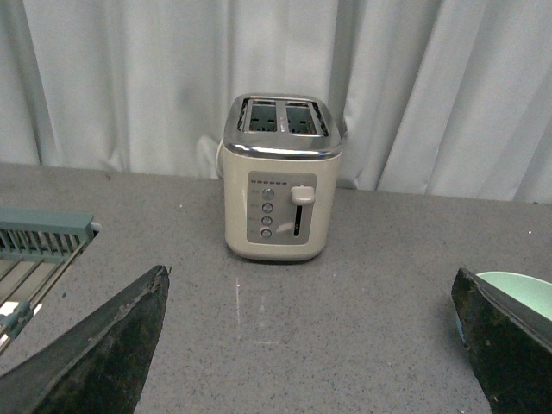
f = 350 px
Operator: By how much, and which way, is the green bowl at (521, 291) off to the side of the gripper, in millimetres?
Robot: right 280 millimeters
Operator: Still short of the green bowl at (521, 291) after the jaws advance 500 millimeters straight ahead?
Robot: no
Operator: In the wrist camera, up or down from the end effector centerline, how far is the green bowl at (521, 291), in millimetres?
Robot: down 215 millimeters
